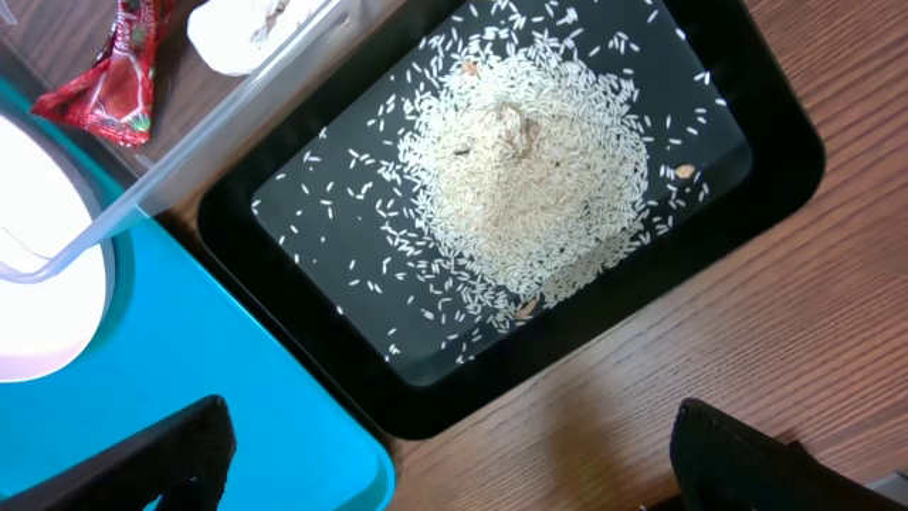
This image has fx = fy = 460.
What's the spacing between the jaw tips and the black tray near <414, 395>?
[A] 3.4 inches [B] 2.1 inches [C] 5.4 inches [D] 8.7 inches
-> [D] 8.7 inches
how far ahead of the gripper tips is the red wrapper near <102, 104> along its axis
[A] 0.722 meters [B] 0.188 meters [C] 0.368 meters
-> [B] 0.188 meters
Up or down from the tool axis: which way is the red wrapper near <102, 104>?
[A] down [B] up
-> [B] up
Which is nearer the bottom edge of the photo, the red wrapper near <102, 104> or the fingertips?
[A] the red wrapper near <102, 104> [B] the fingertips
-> [B] the fingertips
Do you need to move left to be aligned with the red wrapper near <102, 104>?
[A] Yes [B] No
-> [A] Yes
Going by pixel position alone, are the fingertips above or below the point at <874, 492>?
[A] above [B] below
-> [A] above
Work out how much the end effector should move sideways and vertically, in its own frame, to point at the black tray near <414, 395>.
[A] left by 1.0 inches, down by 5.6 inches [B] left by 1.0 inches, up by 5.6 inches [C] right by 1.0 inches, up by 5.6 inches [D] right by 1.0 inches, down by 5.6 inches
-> [A] left by 1.0 inches, down by 5.6 inches
